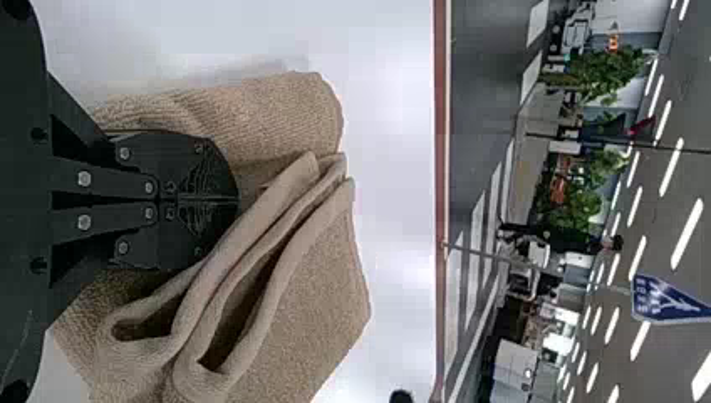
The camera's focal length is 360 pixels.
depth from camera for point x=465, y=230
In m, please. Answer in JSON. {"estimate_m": 4.37}
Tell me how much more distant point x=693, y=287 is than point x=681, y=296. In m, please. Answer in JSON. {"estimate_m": 2.27}
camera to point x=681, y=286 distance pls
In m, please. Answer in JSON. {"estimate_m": 5.30}
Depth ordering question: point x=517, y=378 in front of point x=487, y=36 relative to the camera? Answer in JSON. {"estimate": false}
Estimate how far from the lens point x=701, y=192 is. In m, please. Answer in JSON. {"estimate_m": 5.30}
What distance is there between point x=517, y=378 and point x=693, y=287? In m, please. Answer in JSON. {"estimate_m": 3.93}
